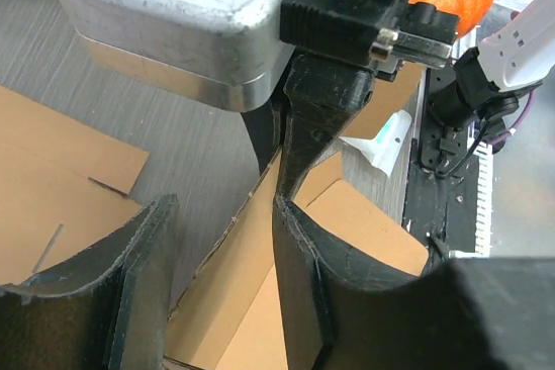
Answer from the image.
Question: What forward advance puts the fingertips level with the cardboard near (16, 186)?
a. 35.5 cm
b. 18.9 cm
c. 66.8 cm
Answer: b

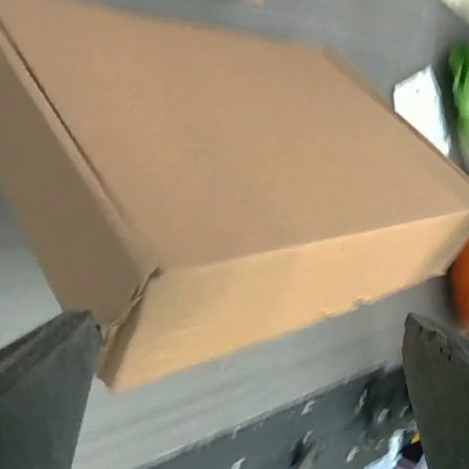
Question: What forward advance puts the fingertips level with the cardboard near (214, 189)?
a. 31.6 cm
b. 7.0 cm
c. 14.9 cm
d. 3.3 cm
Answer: b

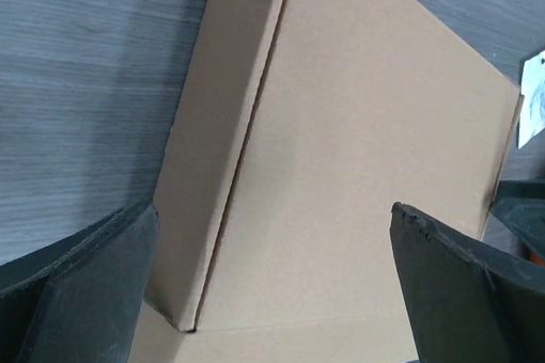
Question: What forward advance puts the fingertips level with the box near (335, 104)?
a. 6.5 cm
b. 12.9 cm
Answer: a

